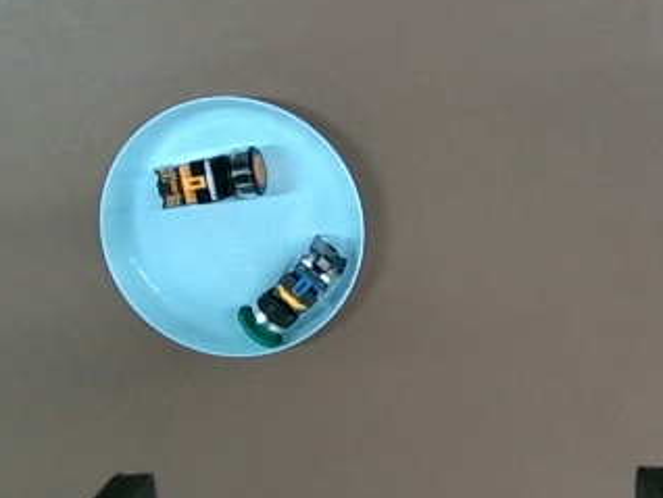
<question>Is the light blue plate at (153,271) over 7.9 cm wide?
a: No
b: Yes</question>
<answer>b</answer>
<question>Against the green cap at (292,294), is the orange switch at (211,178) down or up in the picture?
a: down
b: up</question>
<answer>b</answer>
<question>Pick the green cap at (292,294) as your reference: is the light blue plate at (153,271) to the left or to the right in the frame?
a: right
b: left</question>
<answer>b</answer>
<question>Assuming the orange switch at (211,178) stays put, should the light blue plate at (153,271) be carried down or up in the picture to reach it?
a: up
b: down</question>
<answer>a</answer>
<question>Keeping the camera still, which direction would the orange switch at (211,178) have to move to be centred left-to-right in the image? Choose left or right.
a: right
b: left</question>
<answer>a</answer>
